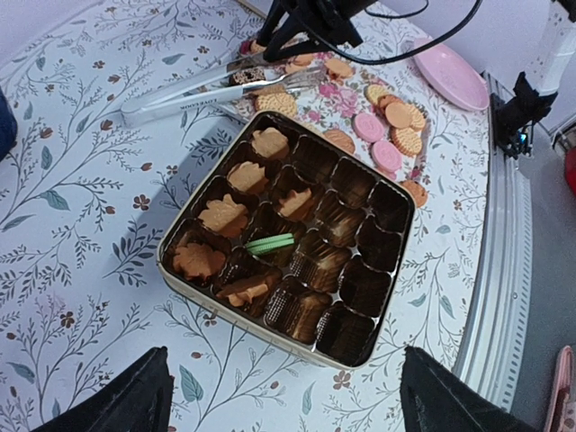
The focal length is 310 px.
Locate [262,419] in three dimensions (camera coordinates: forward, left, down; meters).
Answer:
(0.220, 0.020, 0.177)

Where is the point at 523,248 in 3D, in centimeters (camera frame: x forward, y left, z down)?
(40.3, -39.6, 6.2)

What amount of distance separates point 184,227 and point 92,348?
0.440 feet

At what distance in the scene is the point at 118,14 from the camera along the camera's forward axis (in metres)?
0.358

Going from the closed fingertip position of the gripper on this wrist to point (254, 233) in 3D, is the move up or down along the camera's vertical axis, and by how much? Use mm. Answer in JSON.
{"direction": "up", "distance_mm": 34}

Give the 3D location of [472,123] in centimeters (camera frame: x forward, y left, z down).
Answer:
(49.5, -35.7, -16.8)

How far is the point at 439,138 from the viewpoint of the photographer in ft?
1.428

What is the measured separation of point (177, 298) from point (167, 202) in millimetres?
89

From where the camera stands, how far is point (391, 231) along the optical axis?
290mm

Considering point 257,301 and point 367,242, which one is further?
point 367,242

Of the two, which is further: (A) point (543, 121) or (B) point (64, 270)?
(A) point (543, 121)

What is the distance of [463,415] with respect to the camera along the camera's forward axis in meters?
0.052

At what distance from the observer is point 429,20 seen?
0.604 meters

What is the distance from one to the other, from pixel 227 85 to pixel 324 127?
0.423 ft

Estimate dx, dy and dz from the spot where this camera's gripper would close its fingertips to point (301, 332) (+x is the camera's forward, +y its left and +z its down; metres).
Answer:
(0.142, -0.013, 0.046)

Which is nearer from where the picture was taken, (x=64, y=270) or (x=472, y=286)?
(x=64, y=270)

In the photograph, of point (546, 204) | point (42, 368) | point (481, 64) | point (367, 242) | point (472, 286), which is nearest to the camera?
point (42, 368)

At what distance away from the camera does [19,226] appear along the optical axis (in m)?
0.217

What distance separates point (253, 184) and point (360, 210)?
0.324 ft

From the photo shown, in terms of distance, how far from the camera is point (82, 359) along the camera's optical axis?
0.196 m

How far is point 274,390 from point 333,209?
172mm

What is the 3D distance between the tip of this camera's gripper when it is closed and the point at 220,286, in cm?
13.9

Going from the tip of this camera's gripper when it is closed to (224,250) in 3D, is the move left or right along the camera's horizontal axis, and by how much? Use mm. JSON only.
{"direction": "left", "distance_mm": 48}

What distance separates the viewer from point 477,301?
1.093 feet

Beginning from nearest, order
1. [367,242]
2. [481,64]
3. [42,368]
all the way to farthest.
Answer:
[42,368]
[367,242]
[481,64]

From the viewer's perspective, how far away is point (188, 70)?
0.345m

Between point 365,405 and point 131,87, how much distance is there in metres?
0.426
